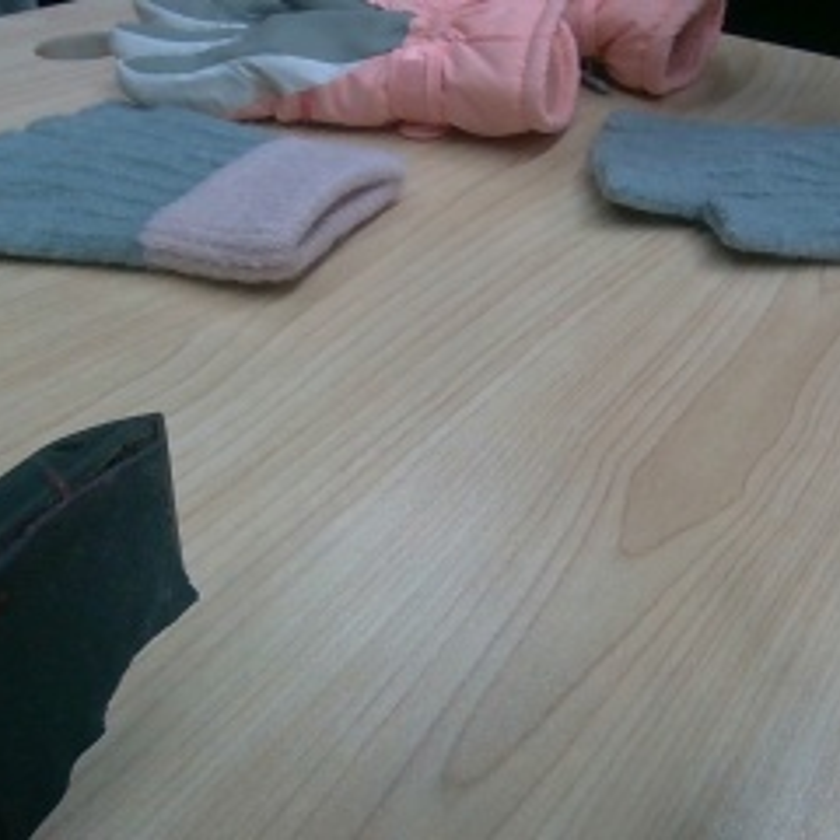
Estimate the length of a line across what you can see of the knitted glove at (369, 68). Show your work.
True size ≈ 18.6 cm
Edge pixels: (120, 68), (575, 68)
Size in pixels = 575 - 120 = 455 px
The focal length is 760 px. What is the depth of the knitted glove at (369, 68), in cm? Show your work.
Distance from the camera = focal length * true size / size in pixels = 760 * 18.6 / 455 = 31.1 cm
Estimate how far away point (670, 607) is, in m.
0.148
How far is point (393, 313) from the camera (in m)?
0.221
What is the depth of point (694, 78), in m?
0.377
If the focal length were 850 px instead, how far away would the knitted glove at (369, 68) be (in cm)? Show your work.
Distance from the camera = focal length * true size / size in pixels = 850 * 18.6 / 455 = 34.7 cm
